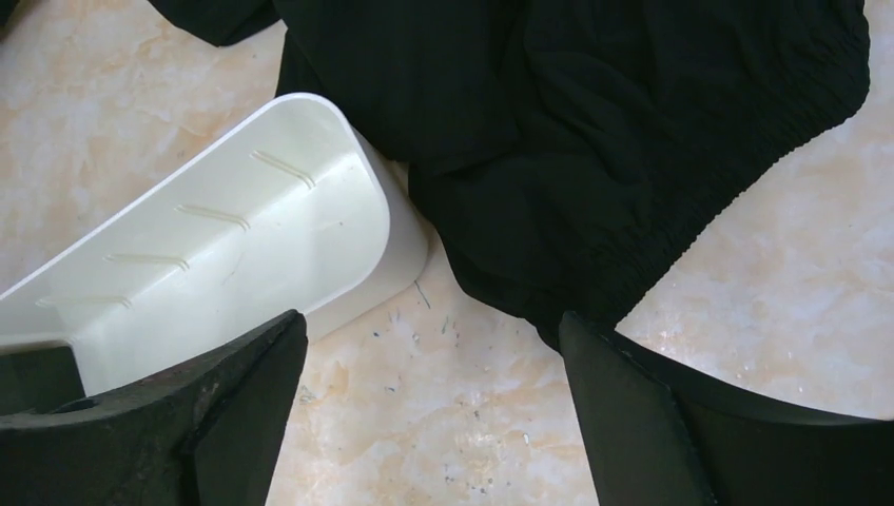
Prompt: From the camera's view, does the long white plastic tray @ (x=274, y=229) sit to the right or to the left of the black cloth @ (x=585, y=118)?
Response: left

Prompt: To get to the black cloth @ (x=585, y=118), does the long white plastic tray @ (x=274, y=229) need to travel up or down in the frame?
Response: up

